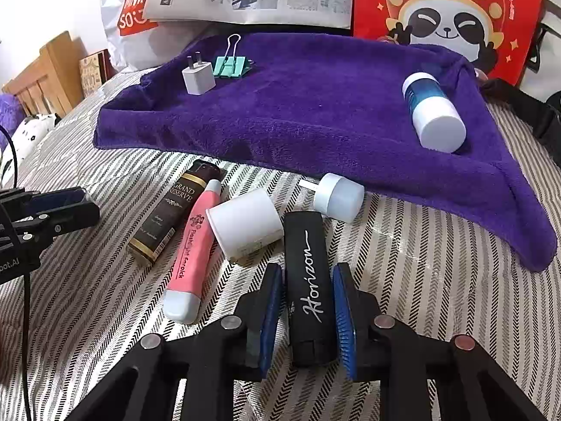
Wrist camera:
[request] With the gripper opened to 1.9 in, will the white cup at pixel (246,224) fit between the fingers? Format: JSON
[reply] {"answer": true}
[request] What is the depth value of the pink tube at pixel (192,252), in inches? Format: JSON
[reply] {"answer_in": 4.8}
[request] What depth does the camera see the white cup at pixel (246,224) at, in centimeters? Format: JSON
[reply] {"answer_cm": 11.7}
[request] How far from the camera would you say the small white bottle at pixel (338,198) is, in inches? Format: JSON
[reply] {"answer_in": 5.2}
